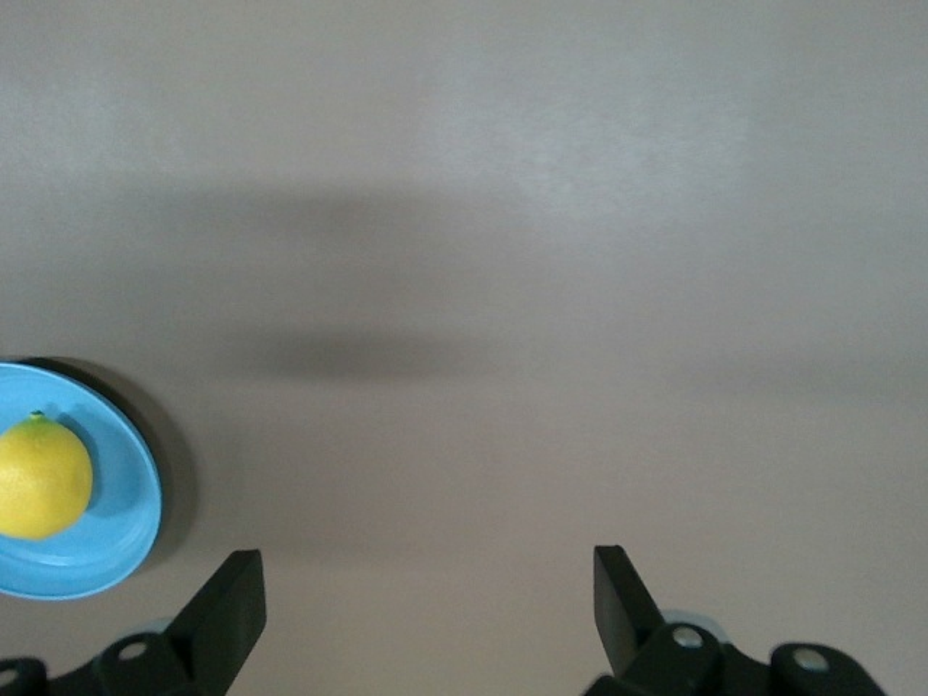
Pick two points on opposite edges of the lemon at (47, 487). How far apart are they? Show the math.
Actual size ≈ 8.5 cm
Endpoints: (47, 418), (47, 537)
Size in the image = 537 - 418 = 119 px
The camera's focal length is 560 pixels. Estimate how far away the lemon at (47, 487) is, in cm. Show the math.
Distance from the camera = focal length × actual size / size in the image = 560 × 8.5 / 119 = 40.0 cm
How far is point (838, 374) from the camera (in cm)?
41.7
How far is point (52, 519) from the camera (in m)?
0.393
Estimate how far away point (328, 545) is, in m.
0.463
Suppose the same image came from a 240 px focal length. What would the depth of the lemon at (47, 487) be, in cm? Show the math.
Distance from the camera = focal length × actual size / size in the image = 240 × 8.5 / 119 = 17.1 cm
